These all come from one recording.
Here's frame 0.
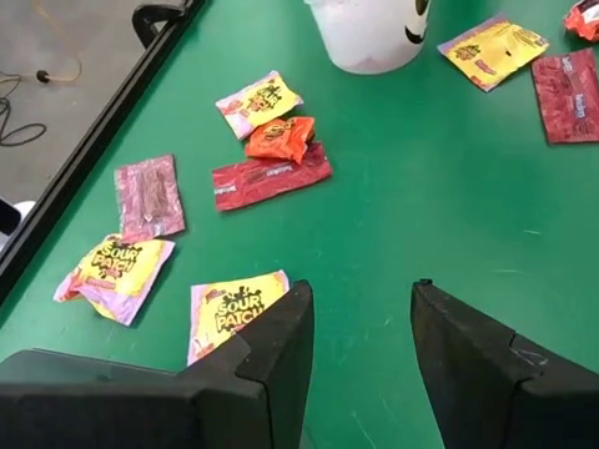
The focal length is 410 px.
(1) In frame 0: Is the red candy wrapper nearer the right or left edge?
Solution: Right.
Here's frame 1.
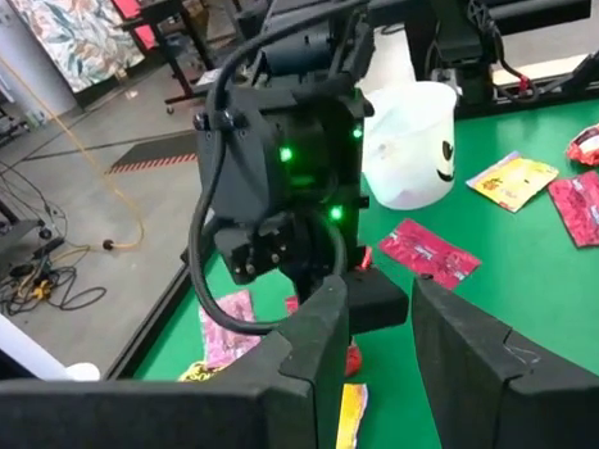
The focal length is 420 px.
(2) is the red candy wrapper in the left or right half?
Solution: Right.
